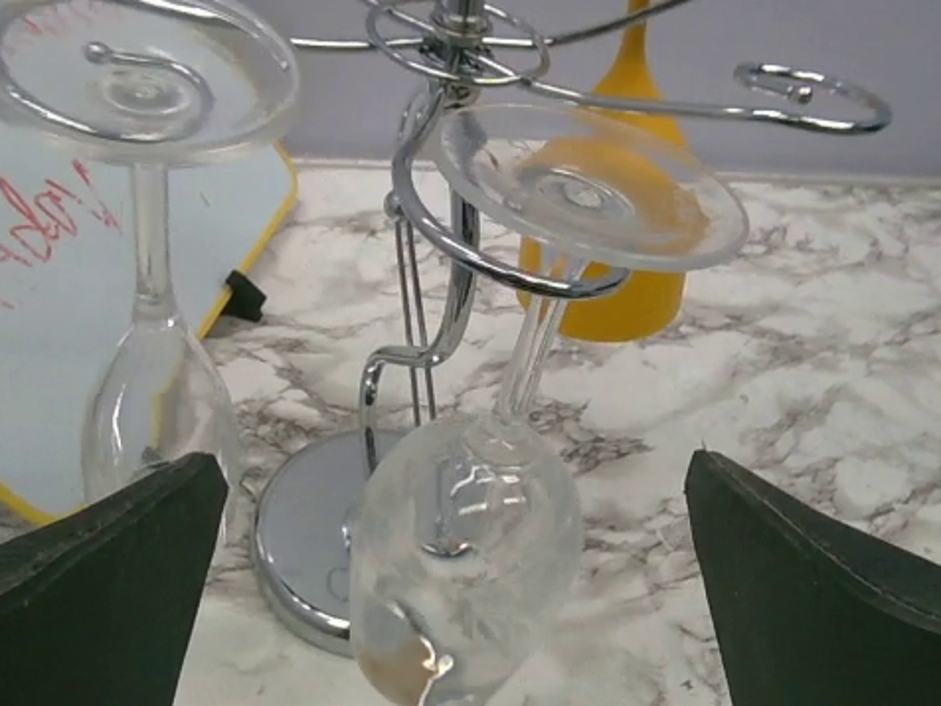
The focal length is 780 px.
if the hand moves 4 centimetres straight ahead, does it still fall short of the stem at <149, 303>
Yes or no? yes
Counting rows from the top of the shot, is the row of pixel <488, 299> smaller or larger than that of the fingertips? smaller
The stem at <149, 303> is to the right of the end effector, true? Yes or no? no
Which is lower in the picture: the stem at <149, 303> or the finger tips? the finger tips
